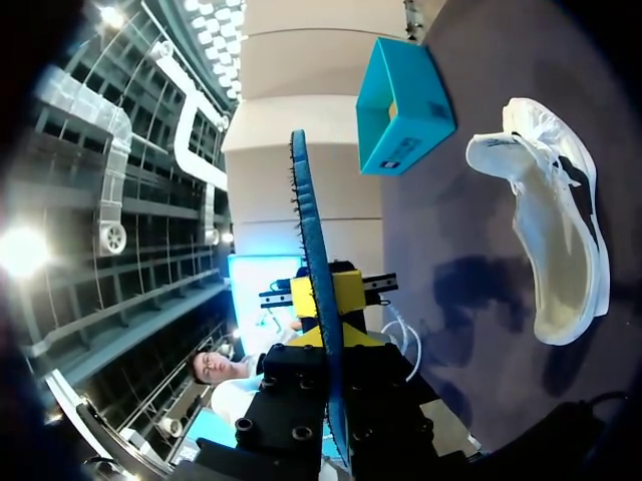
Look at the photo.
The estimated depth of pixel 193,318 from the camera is 18 ft.
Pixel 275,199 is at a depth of 6 ft.
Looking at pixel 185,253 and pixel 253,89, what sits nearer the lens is pixel 253,89.
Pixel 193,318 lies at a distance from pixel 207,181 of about 15 ft.
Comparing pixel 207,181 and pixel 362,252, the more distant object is pixel 207,181.
